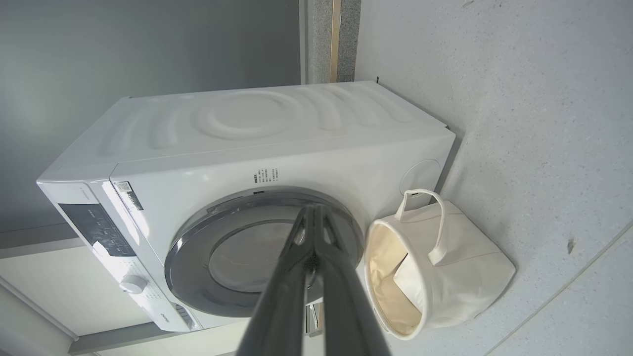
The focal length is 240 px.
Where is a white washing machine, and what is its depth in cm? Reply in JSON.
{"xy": [181, 184], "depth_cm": 43.0}
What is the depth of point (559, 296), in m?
0.393
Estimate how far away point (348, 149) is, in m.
0.481
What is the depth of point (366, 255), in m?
0.688
